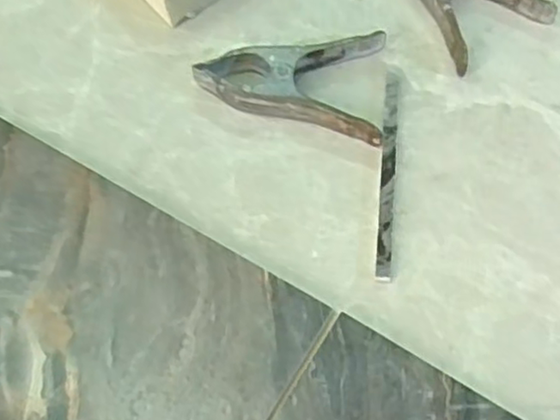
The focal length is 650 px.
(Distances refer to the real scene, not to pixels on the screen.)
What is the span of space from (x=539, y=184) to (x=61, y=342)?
0.392 metres

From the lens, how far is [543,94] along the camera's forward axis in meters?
0.555

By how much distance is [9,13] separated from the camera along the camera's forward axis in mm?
625

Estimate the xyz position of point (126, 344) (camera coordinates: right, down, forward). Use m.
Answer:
(-0.110, 0.098, 0.480)

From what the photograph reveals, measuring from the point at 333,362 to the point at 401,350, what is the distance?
5.0 cm

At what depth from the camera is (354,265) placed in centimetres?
50.0

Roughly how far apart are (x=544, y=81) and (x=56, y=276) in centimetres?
44.1

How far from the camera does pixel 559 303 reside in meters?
0.475

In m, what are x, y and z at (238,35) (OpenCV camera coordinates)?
(-0.037, -0.160, 0.604)

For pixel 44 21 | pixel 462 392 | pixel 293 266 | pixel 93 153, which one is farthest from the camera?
pixel 44 21

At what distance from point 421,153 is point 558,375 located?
205mm

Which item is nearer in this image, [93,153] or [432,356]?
[432,356]

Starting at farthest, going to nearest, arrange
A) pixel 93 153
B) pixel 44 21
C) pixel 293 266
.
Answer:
pixel 44 21, pixel 93 153, pixel 293 266

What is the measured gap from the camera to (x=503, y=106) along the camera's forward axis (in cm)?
55.2

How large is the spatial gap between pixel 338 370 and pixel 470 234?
5.92 inches

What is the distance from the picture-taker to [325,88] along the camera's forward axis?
0.566 meters

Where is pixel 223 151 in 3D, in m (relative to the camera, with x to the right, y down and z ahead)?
(-0.046, -0.048, 0.546)

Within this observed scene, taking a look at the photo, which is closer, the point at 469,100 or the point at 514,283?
the point at 514,283

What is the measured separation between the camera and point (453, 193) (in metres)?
0.516

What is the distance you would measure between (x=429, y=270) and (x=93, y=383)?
26.0cm

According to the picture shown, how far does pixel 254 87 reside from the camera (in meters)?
0.541

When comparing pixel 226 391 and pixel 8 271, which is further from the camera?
pixel 8 271

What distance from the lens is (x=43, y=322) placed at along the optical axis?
1.607 feet
